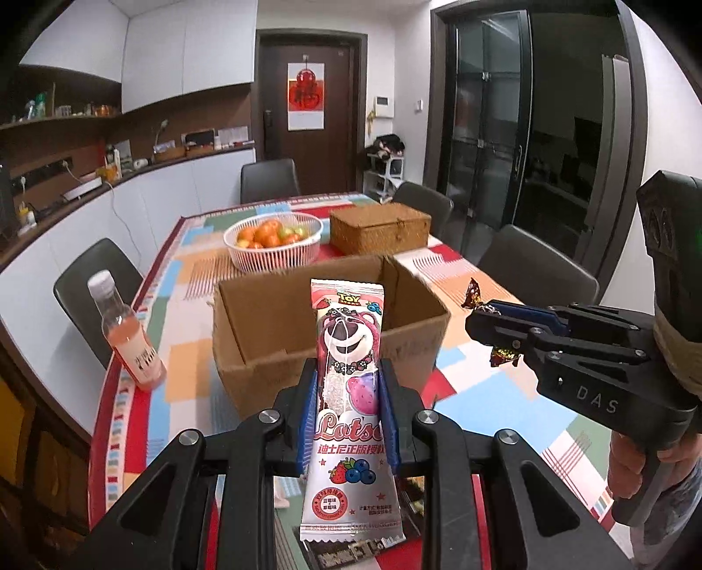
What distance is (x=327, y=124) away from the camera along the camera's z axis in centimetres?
211.6

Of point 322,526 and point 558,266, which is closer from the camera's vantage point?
point 322,526

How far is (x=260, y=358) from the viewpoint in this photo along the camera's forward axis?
389 mm

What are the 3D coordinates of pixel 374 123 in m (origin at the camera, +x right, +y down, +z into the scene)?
(0.238, -1.594, 2.077)

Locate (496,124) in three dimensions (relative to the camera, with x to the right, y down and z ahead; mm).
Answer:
(917, -1077, 1227)

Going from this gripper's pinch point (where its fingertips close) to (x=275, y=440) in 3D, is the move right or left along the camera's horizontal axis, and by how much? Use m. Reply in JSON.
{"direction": "left", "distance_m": 0.021}

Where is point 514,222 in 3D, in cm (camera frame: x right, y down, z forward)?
(101.3, -46.4, 136.5)

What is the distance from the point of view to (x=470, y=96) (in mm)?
1306

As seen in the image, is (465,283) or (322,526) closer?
(322,526)

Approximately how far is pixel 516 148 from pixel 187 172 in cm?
214.7

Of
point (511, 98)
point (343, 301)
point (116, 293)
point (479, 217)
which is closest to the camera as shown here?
point (343, 301)

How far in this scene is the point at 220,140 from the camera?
1681 millimetres

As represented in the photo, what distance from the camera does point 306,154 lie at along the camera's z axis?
87.55 inches

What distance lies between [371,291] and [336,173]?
2.596 meters

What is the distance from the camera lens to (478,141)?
1416mm

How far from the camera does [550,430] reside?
27.9cm

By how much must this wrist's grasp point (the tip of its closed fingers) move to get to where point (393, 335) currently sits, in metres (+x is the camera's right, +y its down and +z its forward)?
(0.041, -0.002, 0.109)

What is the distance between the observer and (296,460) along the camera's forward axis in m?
0.064

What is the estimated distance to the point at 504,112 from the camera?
1124 millimetres

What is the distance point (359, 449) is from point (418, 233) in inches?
27.25

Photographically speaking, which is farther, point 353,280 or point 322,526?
point 353,280

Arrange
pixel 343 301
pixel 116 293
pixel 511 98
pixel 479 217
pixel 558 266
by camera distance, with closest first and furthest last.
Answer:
pixel 343 301
pixel 116 293
pixel 558 266
pixel 511 98
pixel 479 217

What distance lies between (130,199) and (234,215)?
39.62 inches

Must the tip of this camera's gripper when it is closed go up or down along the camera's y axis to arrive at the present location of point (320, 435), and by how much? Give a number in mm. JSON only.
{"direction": "down", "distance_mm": 18}

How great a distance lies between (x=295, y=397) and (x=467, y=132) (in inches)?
79.34

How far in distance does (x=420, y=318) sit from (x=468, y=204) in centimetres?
172.7

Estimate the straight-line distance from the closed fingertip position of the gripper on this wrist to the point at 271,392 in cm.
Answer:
12.8
